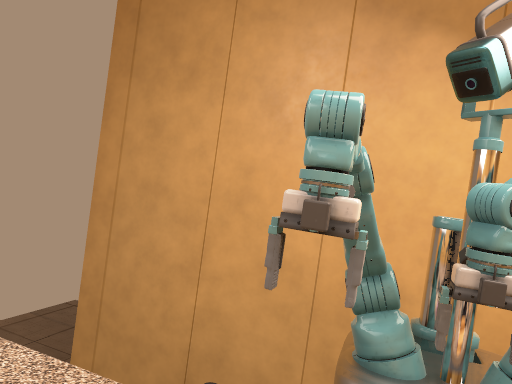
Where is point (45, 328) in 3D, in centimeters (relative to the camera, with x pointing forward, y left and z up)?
(309.2, 158.4, -102.7)

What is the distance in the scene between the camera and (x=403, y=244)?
5.288ft

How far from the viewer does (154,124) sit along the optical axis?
2054mm

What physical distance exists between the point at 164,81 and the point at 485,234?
1.75 meters

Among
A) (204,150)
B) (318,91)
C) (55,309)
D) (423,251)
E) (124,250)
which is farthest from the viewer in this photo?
(55,309)

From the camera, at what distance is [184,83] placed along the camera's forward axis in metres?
2.00

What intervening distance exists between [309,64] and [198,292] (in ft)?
3.78

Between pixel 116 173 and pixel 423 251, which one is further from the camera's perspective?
pixel 116 173

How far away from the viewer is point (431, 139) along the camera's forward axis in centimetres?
158.7

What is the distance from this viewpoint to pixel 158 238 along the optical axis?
2.02 meters

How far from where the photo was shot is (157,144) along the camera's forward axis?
6.706 ft

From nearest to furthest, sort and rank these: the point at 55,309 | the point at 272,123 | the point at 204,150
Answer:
the point at 272,123 < the point at 204,150 < the point at 55,309

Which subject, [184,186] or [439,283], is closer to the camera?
[439,283]

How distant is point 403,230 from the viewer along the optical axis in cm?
161.3

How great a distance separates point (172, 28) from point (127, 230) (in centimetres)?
103.6

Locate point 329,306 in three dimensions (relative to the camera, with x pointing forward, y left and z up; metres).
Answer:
(1.710, -0.306, -0.477)

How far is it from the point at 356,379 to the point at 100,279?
1.64 metres

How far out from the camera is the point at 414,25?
5.321 feet

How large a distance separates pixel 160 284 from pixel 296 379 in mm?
774

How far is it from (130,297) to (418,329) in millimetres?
1462

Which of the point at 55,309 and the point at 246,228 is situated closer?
the point at 246,228

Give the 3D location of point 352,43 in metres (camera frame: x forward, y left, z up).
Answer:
(1.708, -0.401, 0.618)

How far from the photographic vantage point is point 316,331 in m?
1.73
